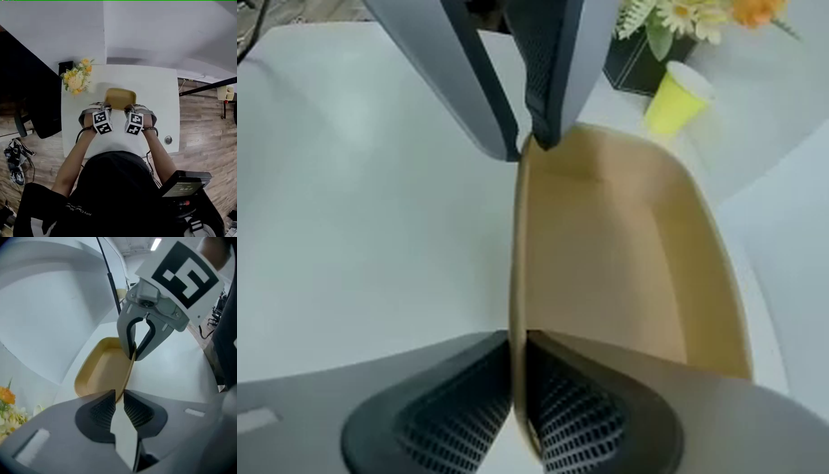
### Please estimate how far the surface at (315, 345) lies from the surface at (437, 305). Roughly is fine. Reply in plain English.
approx 10 cm

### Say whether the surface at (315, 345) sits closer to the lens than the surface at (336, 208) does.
yes

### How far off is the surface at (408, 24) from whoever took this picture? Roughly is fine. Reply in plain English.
6 cm or so.

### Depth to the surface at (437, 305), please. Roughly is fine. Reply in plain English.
19 cm, roughly.

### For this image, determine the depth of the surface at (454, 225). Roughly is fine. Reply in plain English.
Somewhere near 21 cm.

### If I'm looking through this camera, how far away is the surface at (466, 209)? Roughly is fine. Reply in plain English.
Somewhere near 22 cm.

